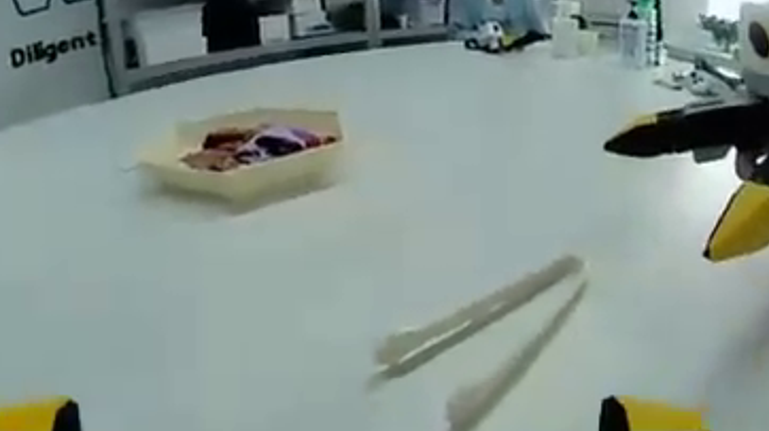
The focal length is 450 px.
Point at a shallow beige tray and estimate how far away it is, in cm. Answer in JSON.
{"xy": [306, 170], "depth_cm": 38.3}
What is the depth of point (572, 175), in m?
0.386
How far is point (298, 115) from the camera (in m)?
0.516
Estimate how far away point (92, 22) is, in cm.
214.5
